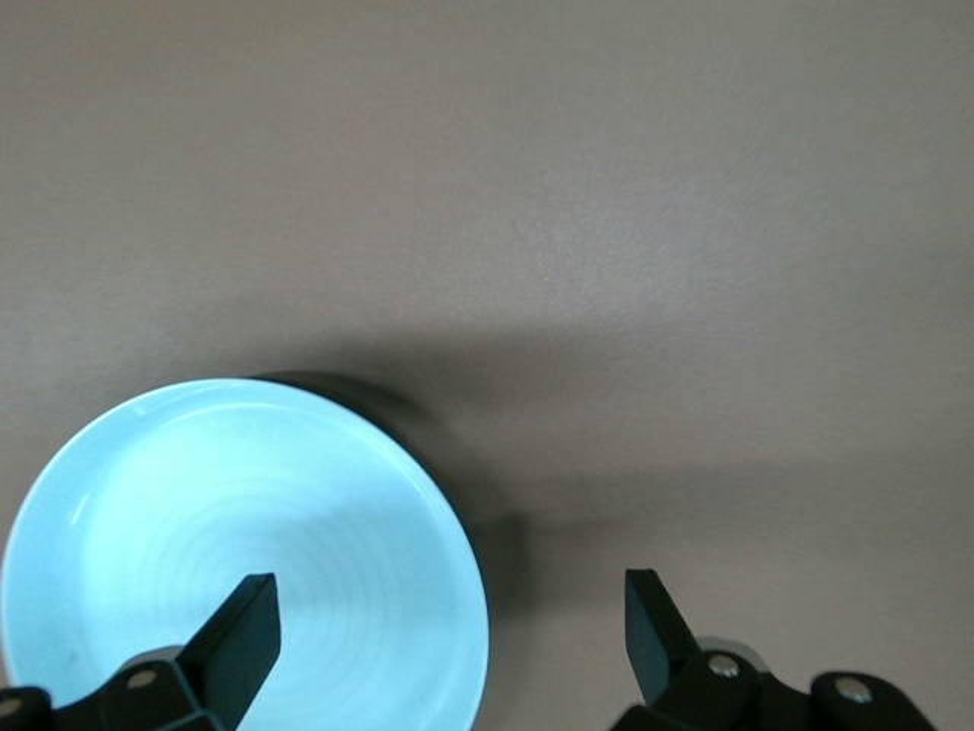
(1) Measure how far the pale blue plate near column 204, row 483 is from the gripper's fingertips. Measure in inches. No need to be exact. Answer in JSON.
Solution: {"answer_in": 5}
